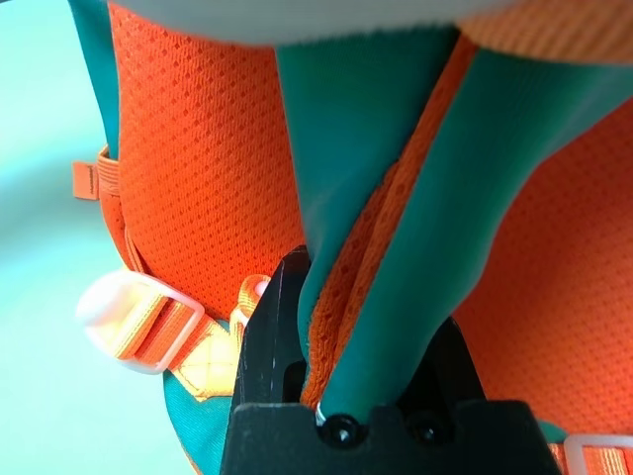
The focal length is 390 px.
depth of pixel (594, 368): 4.2 inches.
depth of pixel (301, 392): 3.1 inches.
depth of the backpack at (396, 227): 2.5 inches.
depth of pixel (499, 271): 3.9 inches.
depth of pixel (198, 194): 4.7 inches.
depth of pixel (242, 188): 4.6 inches.
